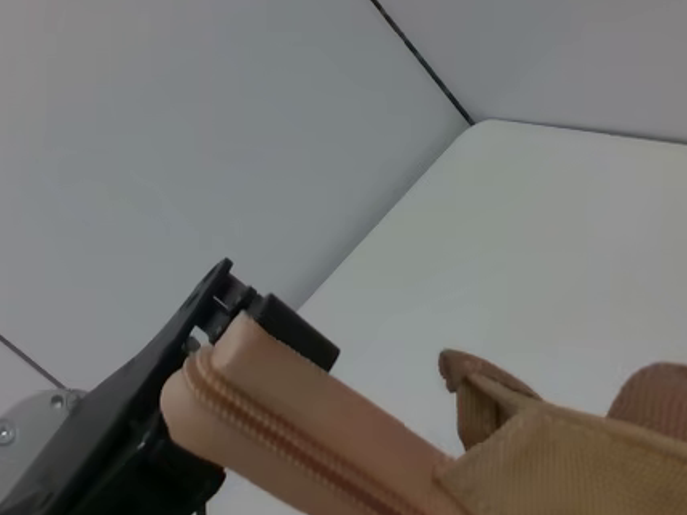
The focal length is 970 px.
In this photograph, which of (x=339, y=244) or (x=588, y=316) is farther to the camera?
(x=339, y=244)

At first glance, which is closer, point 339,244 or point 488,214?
point 488,214

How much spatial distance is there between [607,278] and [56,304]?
413 mm

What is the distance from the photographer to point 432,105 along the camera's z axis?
0.845 meters

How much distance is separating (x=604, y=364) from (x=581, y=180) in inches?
6.96

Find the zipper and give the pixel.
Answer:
(318, 454)

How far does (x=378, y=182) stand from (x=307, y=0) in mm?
166

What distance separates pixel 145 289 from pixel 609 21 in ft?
1.337

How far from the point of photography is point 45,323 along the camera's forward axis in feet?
2.455

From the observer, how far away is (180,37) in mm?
746

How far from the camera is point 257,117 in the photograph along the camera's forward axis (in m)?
0.786

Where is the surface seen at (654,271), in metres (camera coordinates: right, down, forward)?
(0.176, 0.008, 0.562)

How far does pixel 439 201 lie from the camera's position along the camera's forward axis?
782 mm

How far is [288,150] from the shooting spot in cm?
80.2

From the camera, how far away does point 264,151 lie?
79.4cm

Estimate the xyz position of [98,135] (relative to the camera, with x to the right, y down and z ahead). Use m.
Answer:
(-0.187, -0.093, 0.736)

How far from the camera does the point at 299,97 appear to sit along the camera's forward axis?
79.6 centimetres

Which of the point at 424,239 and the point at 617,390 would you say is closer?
the point at 617,390
